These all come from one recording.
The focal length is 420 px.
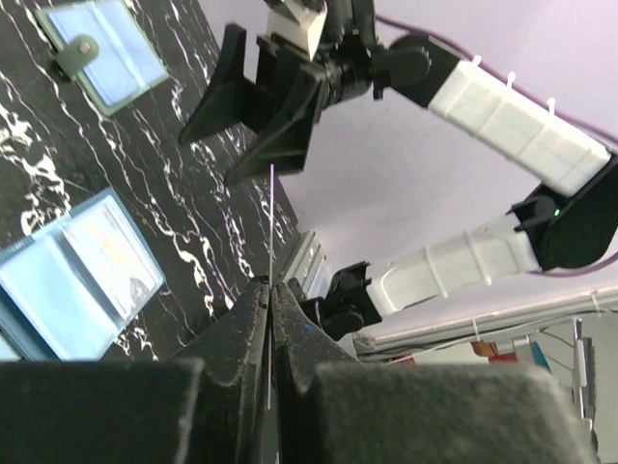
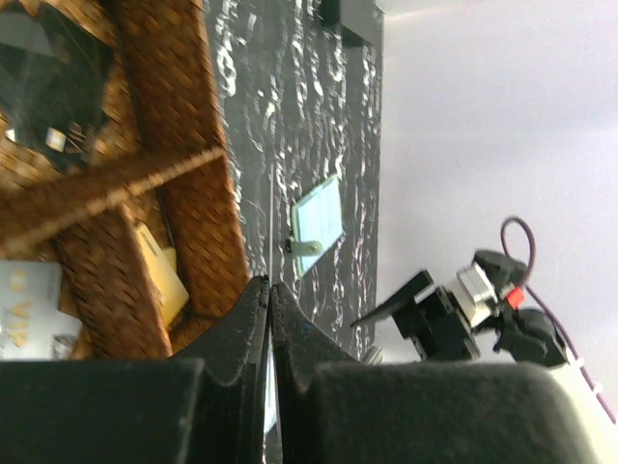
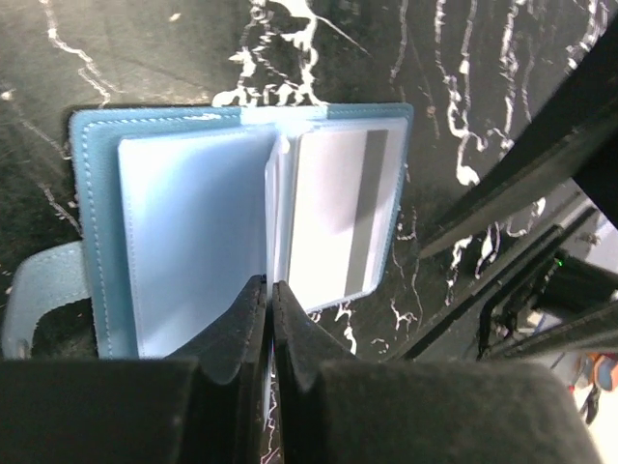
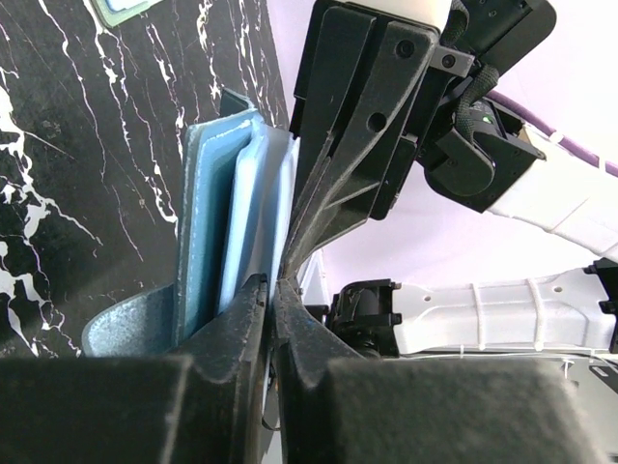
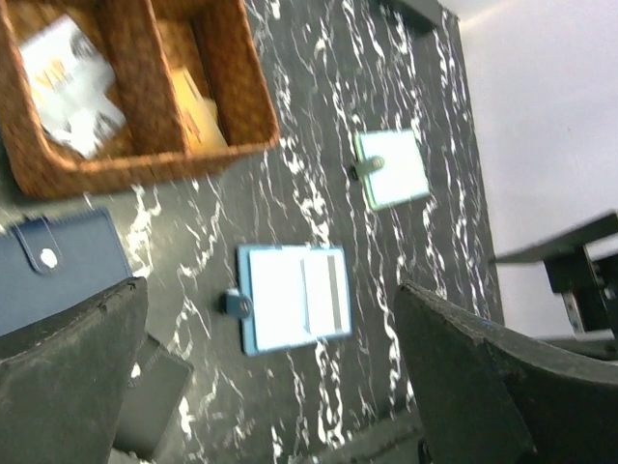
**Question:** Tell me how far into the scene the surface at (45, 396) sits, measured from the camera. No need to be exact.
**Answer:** approximately 8 centimetres

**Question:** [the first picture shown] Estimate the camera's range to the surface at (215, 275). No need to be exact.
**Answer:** approximately 49 centimetres

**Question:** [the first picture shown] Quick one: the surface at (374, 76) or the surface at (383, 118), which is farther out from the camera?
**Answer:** the surface at (383, 118)

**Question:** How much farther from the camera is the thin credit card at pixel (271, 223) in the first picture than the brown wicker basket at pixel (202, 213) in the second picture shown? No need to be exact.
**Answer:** 38 centimetres

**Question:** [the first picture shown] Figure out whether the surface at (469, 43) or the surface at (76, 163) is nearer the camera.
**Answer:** the surface at (76, 163)

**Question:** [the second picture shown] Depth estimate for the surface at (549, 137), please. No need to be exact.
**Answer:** approximately 80 centimetres

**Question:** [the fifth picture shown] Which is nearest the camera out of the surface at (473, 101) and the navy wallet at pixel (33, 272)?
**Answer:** the navy wallet at pixel (33, 272)

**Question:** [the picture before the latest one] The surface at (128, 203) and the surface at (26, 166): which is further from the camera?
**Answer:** the surface at (128, 203)

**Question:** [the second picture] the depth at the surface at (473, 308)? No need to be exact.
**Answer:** approximately 52 centimetres

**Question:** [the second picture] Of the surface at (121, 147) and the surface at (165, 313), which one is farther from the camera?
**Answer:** the surface at (165, 313)

